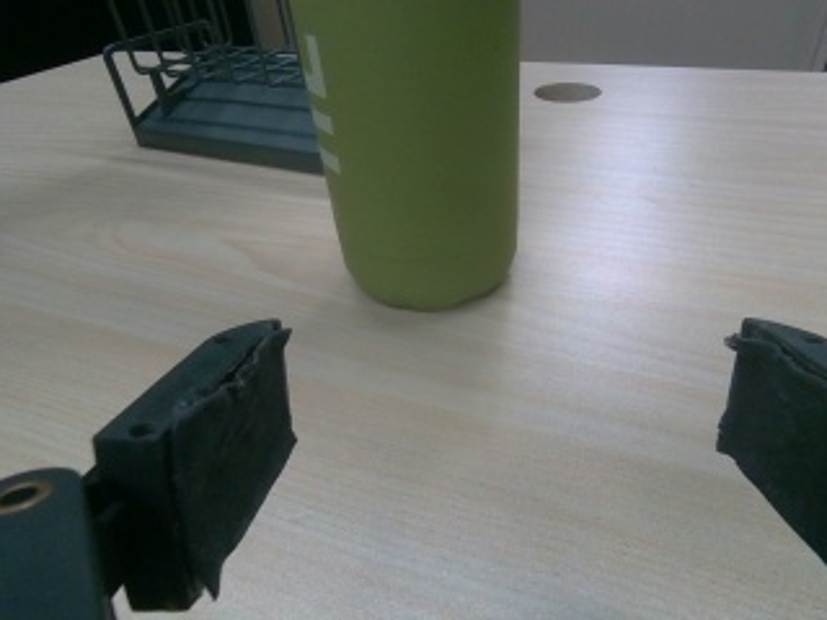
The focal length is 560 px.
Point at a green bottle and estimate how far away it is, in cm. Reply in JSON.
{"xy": [412, 60], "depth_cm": 15.6}
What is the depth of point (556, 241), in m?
0.249
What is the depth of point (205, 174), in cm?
33.4
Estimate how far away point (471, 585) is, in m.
0.128
